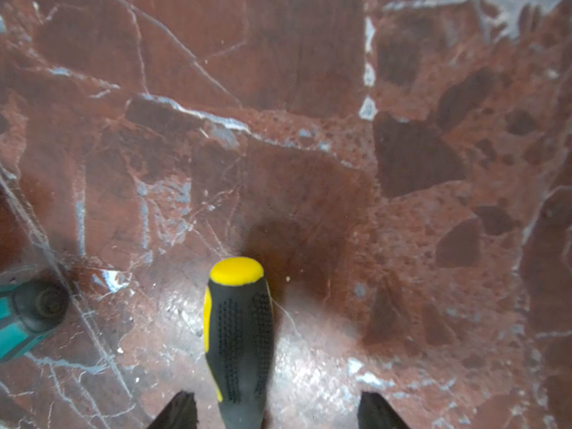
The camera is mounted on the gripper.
In which lateral direction, left or right, does the screwdriver at (238, 338) sit relative to the gripper?
Answer: left
For this image, determine the depth of the screwdriver at (238, 338). (Unit: cm)
Answer: 8.9
